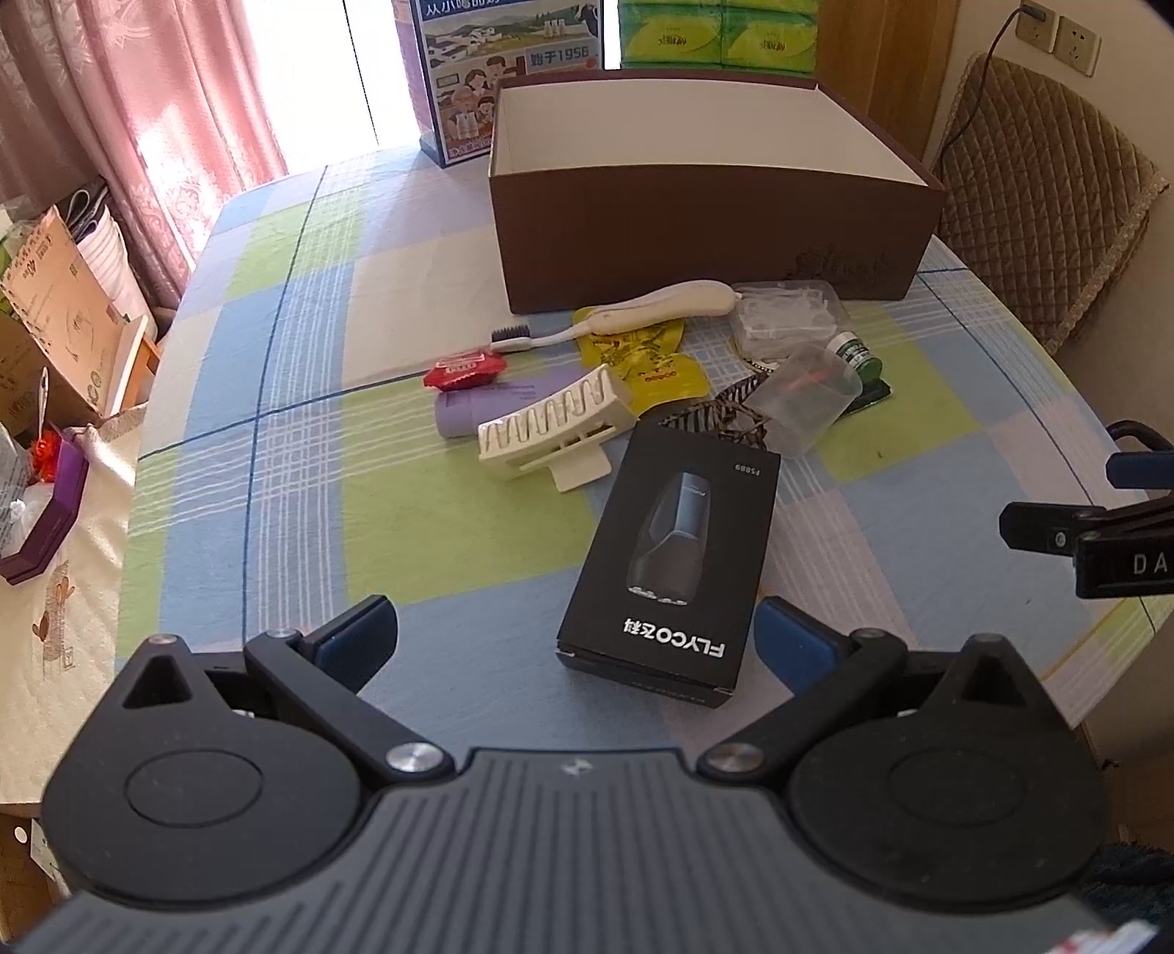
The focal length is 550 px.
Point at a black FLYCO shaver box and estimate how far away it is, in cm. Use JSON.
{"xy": [666, 591], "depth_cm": 22.9}
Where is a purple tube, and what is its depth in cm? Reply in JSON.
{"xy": [467, 409], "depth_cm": 32.3}
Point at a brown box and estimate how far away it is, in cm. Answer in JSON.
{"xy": [629, 183], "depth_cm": 30.9}
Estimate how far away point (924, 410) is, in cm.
33.4
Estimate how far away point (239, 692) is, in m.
0.08
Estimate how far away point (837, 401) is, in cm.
31.3
